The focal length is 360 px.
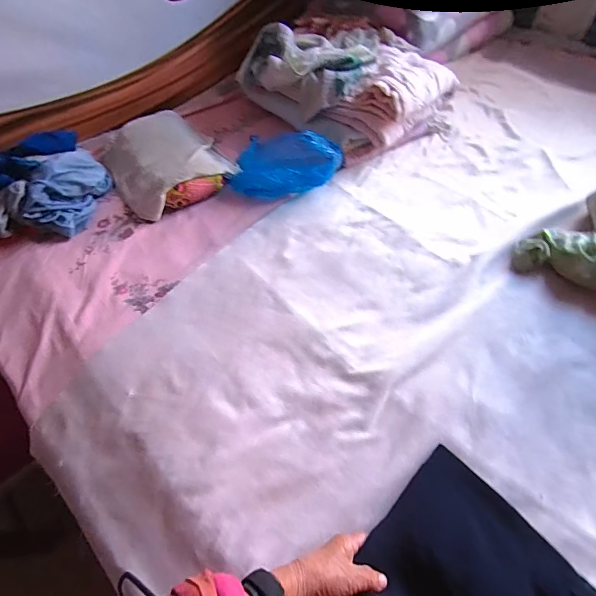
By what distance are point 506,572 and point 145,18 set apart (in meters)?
1.360

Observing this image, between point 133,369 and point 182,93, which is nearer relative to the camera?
point 133,369

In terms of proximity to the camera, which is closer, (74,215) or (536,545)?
(536,545)

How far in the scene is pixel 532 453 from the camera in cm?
53.8

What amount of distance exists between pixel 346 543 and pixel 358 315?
36.4 centimetres

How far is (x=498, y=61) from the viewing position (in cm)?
124.2

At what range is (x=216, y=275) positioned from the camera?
72.1 centimetres

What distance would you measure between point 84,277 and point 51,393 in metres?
0.238

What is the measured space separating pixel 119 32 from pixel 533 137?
3.818 ft

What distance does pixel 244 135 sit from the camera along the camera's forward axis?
109.6cm

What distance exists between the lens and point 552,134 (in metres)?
1.003

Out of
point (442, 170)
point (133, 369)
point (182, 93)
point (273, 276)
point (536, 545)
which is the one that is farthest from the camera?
point (182, 93)

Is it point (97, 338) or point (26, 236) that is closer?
point (97, 338)

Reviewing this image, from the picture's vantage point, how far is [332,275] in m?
0.727

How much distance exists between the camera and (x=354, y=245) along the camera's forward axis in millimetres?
775

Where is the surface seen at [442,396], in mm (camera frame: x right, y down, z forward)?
(233, 160, 579)

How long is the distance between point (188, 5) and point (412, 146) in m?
0.731

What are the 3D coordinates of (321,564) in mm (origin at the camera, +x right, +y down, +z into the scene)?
(27, 296, 397)

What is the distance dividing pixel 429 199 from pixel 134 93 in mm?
873

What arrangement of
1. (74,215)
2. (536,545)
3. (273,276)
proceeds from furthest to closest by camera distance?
(74,215)
(273,276)
(536,545)

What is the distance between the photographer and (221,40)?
109.2cm

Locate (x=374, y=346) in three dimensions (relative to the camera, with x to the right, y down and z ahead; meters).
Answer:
(0.136, 0.087, 0.638)

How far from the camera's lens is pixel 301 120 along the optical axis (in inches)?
38.65
